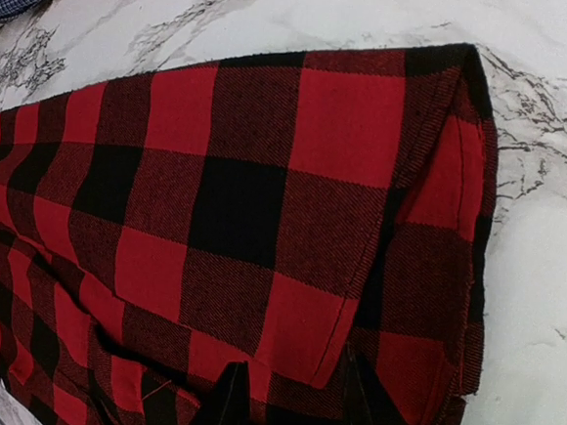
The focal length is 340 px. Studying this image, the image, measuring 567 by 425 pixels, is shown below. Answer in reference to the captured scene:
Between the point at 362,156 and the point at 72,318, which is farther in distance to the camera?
the point at 72,318

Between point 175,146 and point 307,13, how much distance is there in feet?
0.274

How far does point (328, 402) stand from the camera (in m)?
0.113

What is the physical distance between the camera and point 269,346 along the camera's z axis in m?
0.121

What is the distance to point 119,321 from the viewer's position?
0.151 metres

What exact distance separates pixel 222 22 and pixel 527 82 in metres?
0.139

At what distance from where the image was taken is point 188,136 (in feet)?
0.463

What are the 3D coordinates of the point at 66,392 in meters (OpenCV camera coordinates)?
(-0.140, 0.118, 0.166)

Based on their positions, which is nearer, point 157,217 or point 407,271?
point 407,271

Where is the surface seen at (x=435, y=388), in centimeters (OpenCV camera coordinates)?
(5.2, 6.1, 9.8)

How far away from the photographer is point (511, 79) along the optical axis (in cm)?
10.0

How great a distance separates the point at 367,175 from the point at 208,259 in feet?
0.225

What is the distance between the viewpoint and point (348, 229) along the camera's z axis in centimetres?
11.2

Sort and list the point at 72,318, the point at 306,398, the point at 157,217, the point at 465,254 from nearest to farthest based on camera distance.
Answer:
the point at 465,254
the point at 306,398
the point at 157,217
the point at 72,318

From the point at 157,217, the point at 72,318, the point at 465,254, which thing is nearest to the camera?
the point at 465,254

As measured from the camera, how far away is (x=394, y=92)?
10.6cm

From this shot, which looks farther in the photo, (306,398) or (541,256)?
(306,398)

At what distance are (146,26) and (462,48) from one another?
16.7cm

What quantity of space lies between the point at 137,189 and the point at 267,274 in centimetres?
7.5

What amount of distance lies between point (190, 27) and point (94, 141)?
0.081 metres

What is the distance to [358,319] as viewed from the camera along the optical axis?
4.41 inches

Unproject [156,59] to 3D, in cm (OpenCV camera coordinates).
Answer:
(-6.8, -8.2, 16.0)

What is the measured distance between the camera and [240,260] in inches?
4.97
